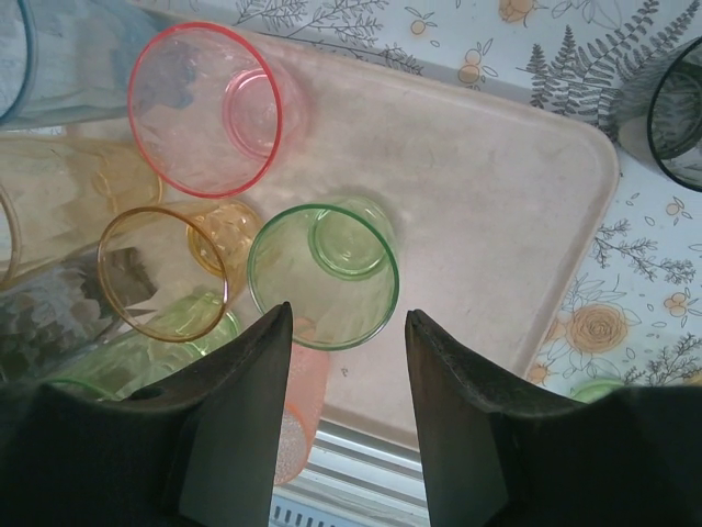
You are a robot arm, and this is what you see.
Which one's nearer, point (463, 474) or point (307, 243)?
That's point (463, 474).
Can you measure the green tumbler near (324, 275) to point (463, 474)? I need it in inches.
10.3 inches
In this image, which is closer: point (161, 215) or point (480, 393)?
That's point (480, 393).
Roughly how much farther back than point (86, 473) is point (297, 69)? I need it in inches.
Around 9.6 inches deeper.
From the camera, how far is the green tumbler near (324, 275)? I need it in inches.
It's roughly 12.9 inches from the lens.
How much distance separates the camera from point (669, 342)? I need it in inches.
Somewhere near 11.8 inches.
